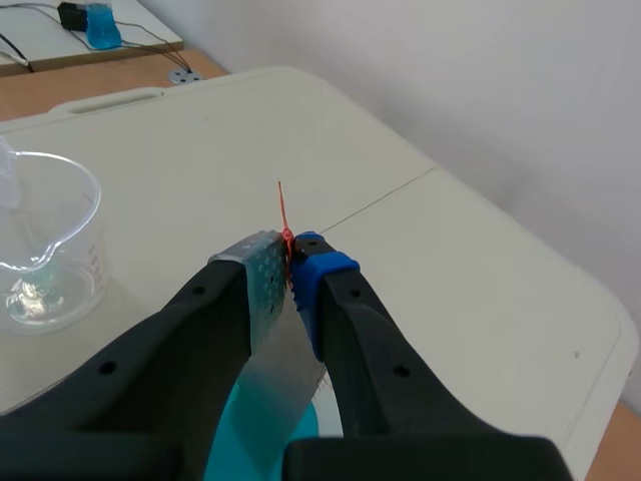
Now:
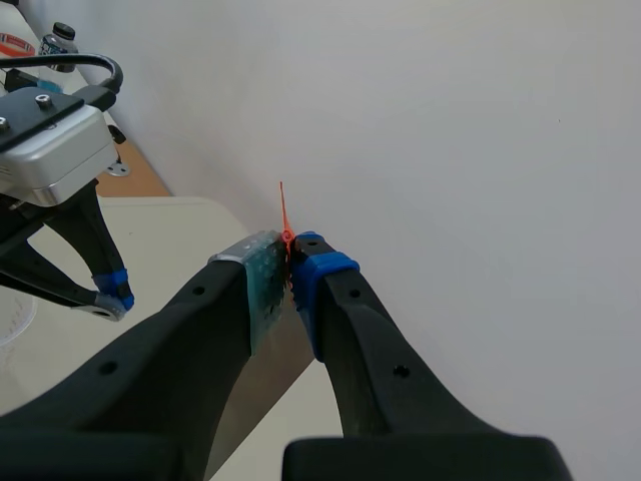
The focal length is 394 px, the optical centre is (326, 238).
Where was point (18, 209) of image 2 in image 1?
out of view
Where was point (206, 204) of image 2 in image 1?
[285, 73]
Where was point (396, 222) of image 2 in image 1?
[536, 19]
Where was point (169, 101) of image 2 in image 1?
out of view
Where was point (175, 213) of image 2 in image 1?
[253, 89]
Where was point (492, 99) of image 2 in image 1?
out of view
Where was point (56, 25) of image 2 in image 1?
out of view
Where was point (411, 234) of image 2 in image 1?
[563, 28]
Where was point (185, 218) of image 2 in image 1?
[265, 92]
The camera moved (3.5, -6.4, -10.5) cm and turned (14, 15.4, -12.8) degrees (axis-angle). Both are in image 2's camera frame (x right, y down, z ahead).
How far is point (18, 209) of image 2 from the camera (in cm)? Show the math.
In image 1: out of view, so can't triangulate
Estimated depth: about 19.0 cm
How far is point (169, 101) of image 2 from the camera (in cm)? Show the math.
In image 1: out of view, so can't triangulate
Estimated depth: about 95.8 cm
